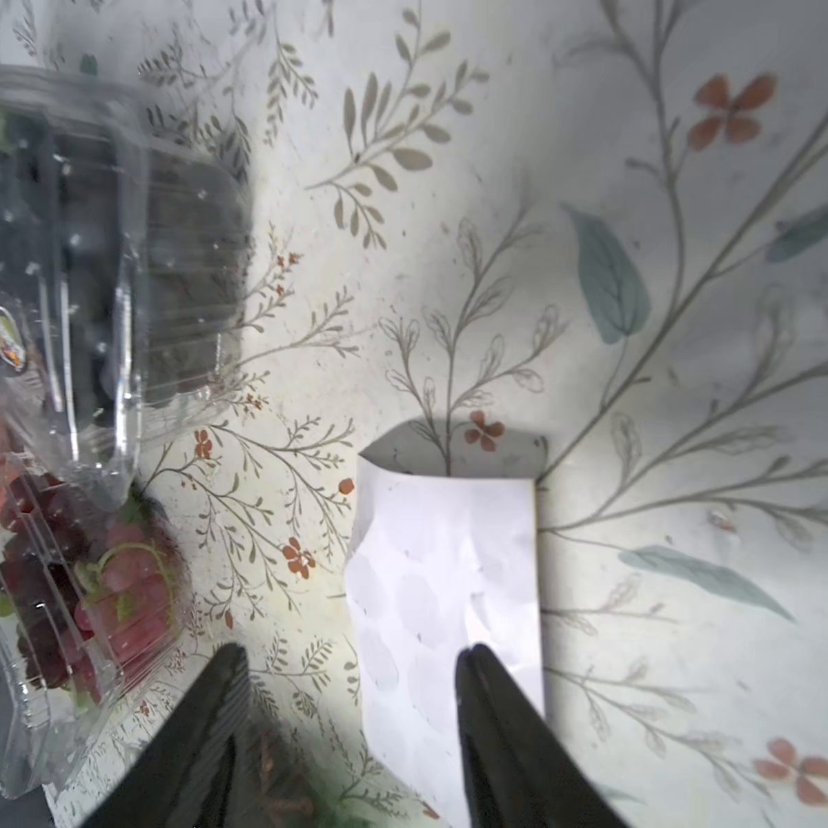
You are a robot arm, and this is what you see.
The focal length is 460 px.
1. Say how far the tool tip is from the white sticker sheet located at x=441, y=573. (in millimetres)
59 mm
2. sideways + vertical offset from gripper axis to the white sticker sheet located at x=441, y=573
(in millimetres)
right: 25 mm and down: 23 mm
